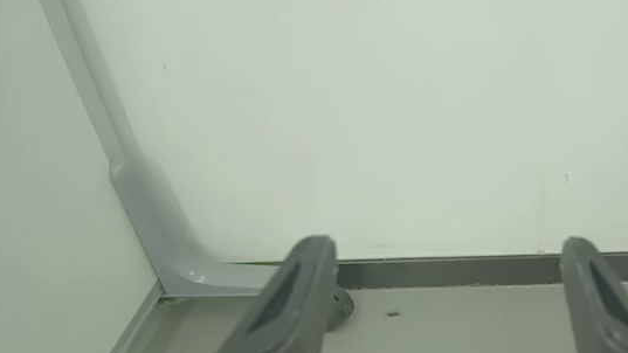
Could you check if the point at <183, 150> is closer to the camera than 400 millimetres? Nope
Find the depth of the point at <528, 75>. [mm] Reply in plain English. Looking through the camera, the point at <528, 75> is about 598 millimetres away.
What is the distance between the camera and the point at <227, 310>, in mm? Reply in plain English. In camera coordinates, the point at <227, 310> has a depth of 814 millimetres.
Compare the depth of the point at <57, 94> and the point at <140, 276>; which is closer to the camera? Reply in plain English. Of the point at <57, 94> and the point at <140, 276>, nearest the camera position is the point at <57, 94>.
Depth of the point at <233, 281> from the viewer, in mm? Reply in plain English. The distance from the camera to the point at <233, 281> comes out to 765 millimetres.
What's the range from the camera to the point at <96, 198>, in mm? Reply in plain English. The distance between the lens and the point at <96, 198> is 693 millimetres.
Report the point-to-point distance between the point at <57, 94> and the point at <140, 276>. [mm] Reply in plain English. Measured point to point, the point at <57, 94> and the point at <140, 276> are 241 millimetres apart.
